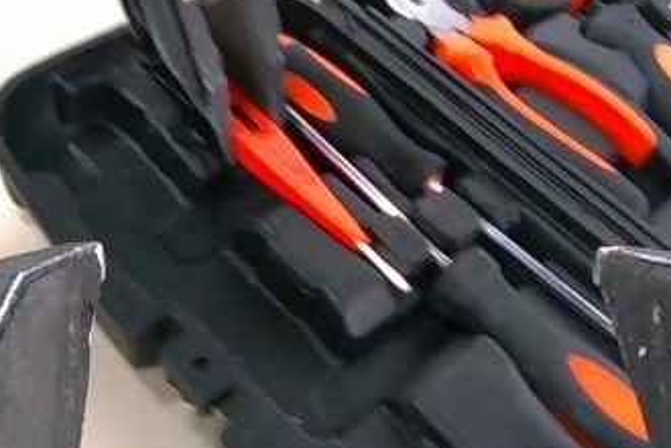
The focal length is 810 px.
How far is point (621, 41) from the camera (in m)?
0.337
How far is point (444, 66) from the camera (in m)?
0.304
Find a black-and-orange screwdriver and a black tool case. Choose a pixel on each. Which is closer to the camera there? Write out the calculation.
Black-and-orange screwdriver: at (265, 153), depth ~ 26.4 cm
Black tool case: at (342, 387), depth ~ 23.1 cm
Depths: 23.1 < 26.4
Answer: black tool case
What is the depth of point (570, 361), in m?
0.233
